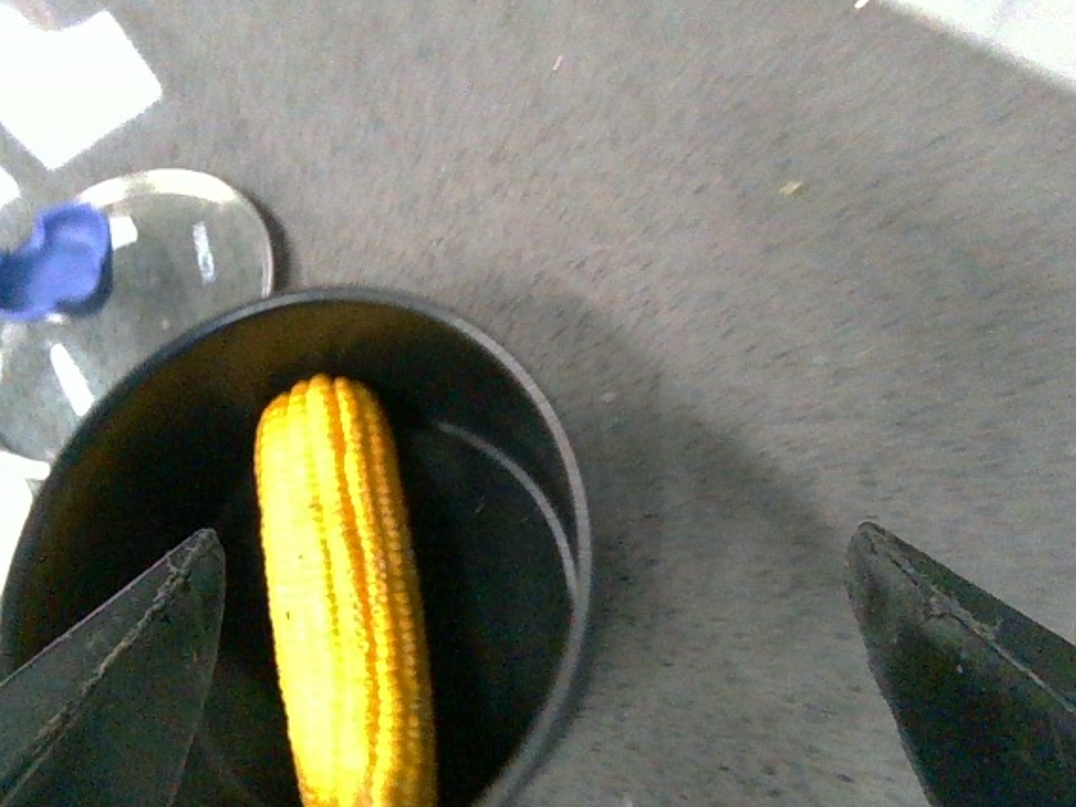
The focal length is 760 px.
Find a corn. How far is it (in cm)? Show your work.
Location: (348, 600)
Edges: (268, 613), (420, 593)
Span in the image = sqrt((420 - 268)**2 + (613 - 593)**2) = 153 px
Physical span ~ 4.9 cm
Distance from the camera = focal length * physical span / span in the image = 760 * 4.9 / 153 = 24.3 cm
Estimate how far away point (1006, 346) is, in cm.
29.2
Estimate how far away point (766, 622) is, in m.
0.260
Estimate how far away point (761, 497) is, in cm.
28.0
